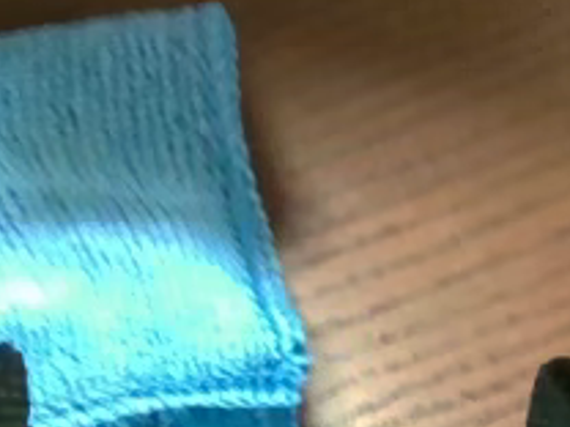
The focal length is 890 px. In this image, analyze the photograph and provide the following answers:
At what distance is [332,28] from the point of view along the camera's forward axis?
13.9 centimetres

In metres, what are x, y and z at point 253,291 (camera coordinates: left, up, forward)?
(0.004, -0.011, 0.128)

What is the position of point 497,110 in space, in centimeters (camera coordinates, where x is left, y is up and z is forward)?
(-3.5, 1.7, 14.4)

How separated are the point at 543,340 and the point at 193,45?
0.261 feet

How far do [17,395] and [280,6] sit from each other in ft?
0.24

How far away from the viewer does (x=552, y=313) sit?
0.15 metres

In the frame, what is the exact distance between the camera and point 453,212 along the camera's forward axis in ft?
0.49

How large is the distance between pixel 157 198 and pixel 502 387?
7.1 cm

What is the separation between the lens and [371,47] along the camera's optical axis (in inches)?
5.53

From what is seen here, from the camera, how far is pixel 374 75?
0.14 metres

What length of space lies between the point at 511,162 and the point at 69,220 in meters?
0.07

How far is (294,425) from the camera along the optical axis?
0.448 feet

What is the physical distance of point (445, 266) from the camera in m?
0.15

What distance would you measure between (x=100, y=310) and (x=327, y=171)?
42 mm

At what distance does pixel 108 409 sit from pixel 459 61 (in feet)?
0.25

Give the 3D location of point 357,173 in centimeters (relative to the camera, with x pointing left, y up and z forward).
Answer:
(-1.2, 0.7, 14.6)

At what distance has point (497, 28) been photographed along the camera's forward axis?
0.14 meters

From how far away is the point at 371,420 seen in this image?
0.511ft
